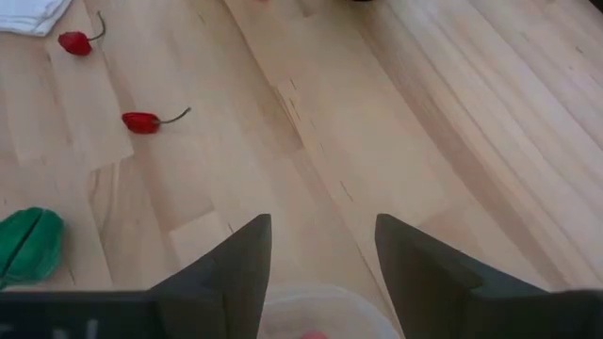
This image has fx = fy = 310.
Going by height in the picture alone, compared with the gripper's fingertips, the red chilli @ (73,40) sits higher.
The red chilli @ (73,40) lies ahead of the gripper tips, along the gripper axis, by 0.222 metres.
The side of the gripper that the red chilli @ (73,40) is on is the left.
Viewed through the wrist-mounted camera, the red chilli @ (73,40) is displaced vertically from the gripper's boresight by 0.071 metres up.
